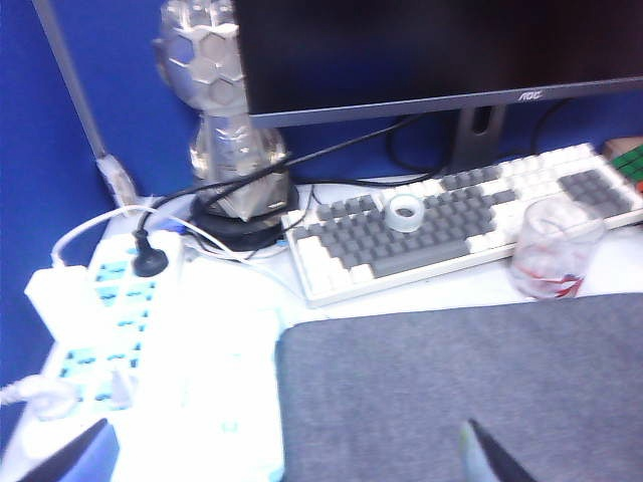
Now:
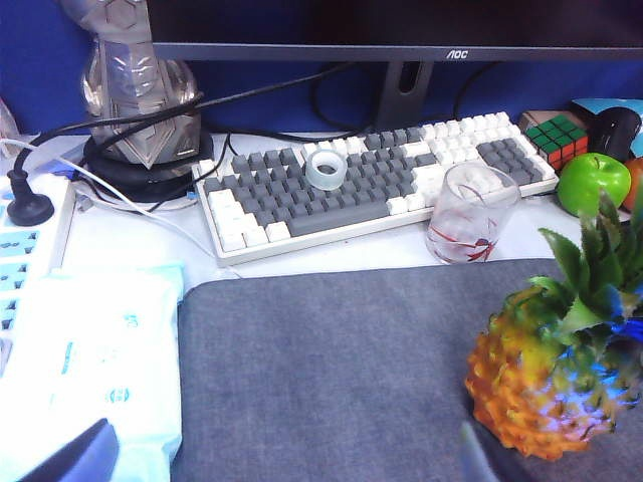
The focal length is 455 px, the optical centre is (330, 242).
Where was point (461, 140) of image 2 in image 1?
[540, 174]
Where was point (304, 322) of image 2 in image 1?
[391, 361]
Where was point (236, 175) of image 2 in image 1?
[321, 222]
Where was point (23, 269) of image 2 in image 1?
[145, 315]
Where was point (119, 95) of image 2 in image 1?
[220, 160]
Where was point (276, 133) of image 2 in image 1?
[356, 180]
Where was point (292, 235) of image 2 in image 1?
[375, 276]
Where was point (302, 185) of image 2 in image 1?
[382, 228]
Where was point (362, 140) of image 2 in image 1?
[438, 182]
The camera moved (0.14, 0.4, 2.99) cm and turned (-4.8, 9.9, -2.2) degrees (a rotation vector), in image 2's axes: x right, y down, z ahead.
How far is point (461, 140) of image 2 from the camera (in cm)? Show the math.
Same point in image 1: (540, 174)
Lens distortion: small
Corrected for the turn = (540, 174) rotated by (4.8, -9.9, 2.2) degrees = (456, 146)
Parallax in y = 146 - 140 = 6 px, too small to triangulate
Depth: about 60.1 cm
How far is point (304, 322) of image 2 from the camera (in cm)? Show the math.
Same point in image 1: (391, 361)
Lens distortion: small
Corrected for the turn = (391, 361) rotated by (4.8, -9.9, 2.2) degrees = (308, 321)
Parallax in x = 308 - 304 = 4 px, too small to triangulate
Depth: about 39.7 cm
